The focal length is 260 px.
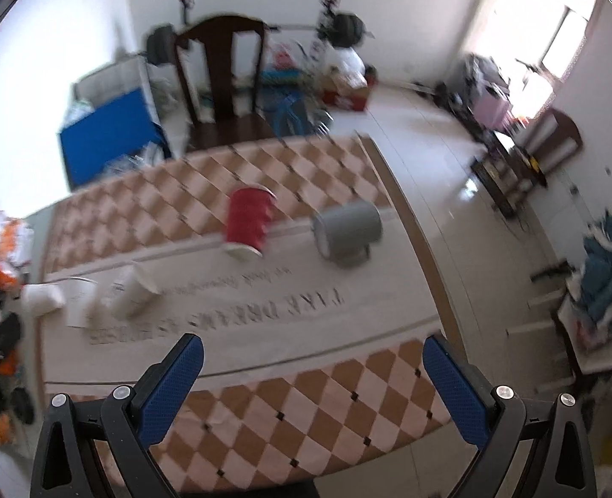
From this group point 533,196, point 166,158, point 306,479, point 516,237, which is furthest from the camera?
point 533,196

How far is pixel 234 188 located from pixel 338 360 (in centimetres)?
40.2

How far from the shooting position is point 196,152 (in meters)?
1.05

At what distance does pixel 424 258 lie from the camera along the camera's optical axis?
0.51 metres

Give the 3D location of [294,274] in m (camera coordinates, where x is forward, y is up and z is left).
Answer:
(0.468, -0.045, 0.021)

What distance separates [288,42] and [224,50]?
1043 mm

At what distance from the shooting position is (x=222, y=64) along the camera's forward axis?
0.93m

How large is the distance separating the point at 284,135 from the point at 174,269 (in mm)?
1334

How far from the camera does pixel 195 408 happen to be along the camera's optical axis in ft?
1.12

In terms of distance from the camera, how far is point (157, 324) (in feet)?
1.31

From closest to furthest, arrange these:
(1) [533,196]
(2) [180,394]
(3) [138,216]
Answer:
(2) [180,394] < (3) [138,216] < (1) [533,196]

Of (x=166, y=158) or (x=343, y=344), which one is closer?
(x=343, y=344)

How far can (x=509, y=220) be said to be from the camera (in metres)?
1.63

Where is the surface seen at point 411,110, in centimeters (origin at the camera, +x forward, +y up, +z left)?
(213.5, 134.2, -100.5)

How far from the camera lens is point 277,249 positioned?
48.8 cm

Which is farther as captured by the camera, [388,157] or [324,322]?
[388,157]

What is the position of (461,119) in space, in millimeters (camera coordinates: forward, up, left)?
(2193, 1402, -1633)

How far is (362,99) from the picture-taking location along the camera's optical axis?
1.85m

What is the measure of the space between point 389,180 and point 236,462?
665 millimetres

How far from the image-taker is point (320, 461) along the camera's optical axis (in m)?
0.32

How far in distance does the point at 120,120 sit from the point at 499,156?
9.333ft

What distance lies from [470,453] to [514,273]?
1.22m

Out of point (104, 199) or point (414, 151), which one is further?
point (414, 151)
